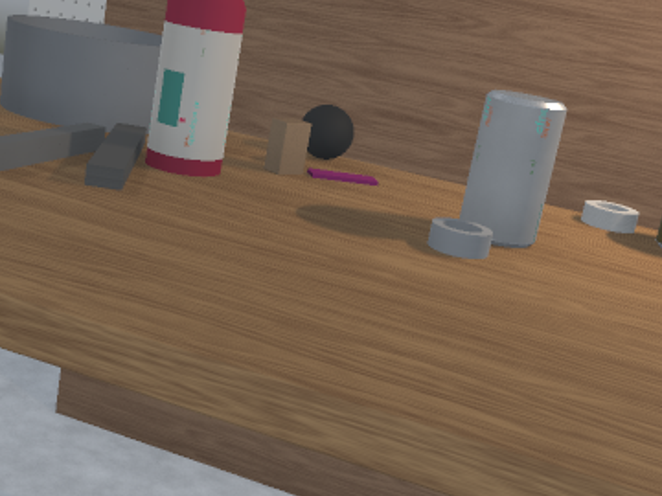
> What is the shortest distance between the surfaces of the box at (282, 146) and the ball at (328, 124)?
6.9 cm.
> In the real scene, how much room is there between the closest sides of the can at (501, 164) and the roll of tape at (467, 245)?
2.0 cm.
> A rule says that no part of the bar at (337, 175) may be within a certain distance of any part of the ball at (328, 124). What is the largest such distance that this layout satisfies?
5.8 cm.
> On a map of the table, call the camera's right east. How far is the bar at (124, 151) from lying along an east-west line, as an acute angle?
84°.
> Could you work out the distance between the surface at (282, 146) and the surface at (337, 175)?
6.8 cm.
